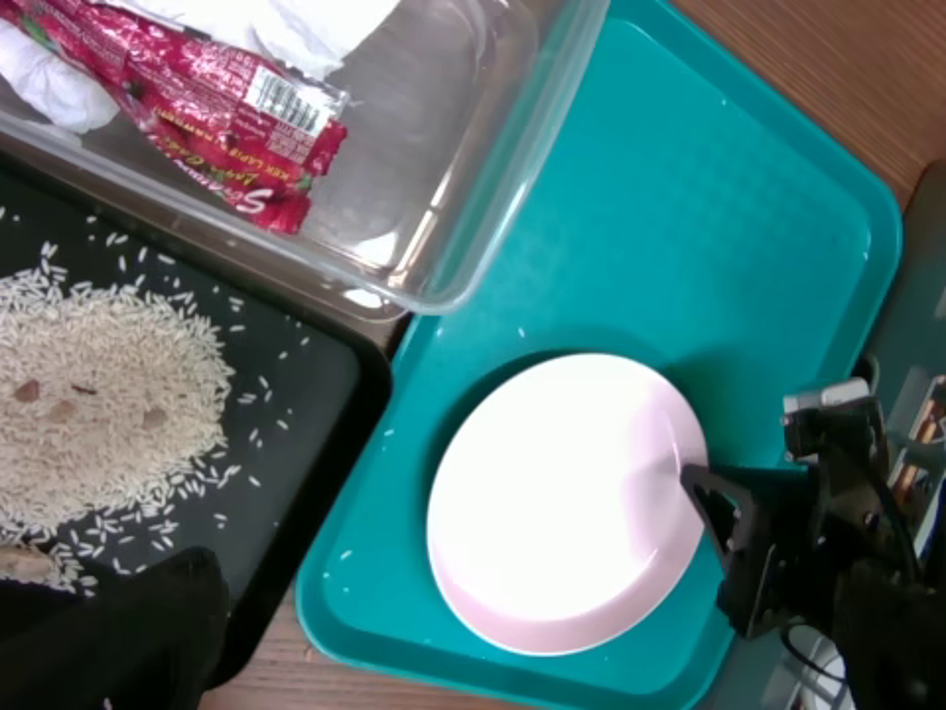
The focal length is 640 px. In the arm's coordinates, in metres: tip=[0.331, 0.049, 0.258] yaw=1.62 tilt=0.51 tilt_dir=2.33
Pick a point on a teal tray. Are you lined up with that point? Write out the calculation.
Teal tray: pixel (696, 259)
Spot straight below the gripper: (337, 358)
Gap right in the image ≈ 0.223 m
Gap up in the image ≈ 0.055 m
Image right, in the arm's axes = (cos(yaw), sin(yaw)) = (cos(1.62), sin(1.62)) = (-0.049, 0.999)
Image up, in the arm's axes = (-sin(yaw), cos(yaw)) = (-0.999, -0.049)
Move = gap right × image right + gap up × image up = 0.223 × (-0.049, 0.999) + 0.055 × (-0.999, -0.049) = (-0.066, 0.220) m
New position = tip + move = (0.331, 0.049) + (-0.066, 0.220) = (0.265, 0.269) m
Distance to move = √((-0.066)² + 0.220²) = 0.230 m
Lined up (within 0.02 m)? 0.230 ≥ 0.02, so no
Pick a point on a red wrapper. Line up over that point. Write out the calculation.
Red wrapper: pixel (241, 121)
Spot straight below the gripper: (337, 358)
Gap right in the image ≈ -0.041 m
Gap up in the image ≈ 0.109 m
Image right, in the arm's axes = (cos(yaw), sin(yaw)) = (cos(1.62), sin(1.62)) = (-0.049, 0.999)
Image up, in the arm's axes = (-sin(yaw), cos(yaw)) = (-0.999, -0.049)
Move = gap right × image right + gap up × image up = -0.041 × (-0.049, 0.999) + 0.109 × (-0.999, -0.049) = (-0.107, -0.046) m
New position = tip + move = (0.331, 0.049) + (-0.107, -0.046) = (0.224, 0.003) m
Distance to move = √((-0.107)² + (-0.046)²) = 0.116 m
Lined up to begin with (within 0.02 m)? 0.116 ≥ 0.02, so no
